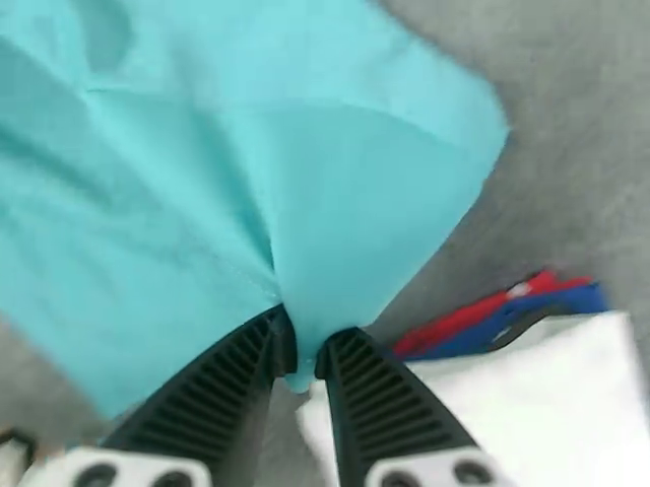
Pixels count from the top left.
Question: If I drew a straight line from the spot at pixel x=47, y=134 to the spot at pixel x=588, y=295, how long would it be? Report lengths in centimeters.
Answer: 28.7

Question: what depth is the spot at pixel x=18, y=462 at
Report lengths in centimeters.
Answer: 25.3

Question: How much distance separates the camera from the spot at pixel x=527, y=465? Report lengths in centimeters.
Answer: 24.0

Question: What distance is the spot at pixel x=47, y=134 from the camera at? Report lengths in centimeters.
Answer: 21.1

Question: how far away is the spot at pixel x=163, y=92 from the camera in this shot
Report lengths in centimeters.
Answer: 21.2

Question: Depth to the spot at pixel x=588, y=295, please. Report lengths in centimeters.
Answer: 25.5

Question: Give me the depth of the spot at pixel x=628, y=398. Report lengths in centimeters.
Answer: 23.3

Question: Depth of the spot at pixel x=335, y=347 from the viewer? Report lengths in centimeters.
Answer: 11.7

